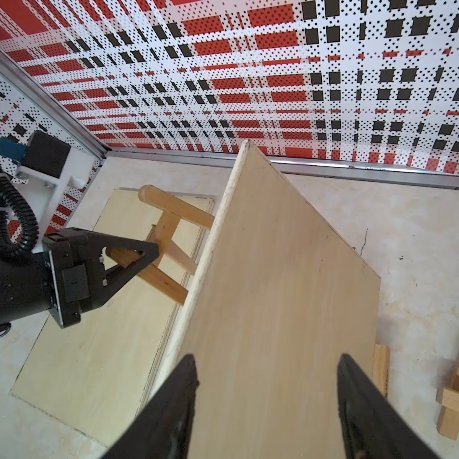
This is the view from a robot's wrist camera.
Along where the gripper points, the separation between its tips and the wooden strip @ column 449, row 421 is 128 mm.
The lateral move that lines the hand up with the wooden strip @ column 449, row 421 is 236 mm right.
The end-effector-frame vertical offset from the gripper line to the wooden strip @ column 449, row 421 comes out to 265 mm down.
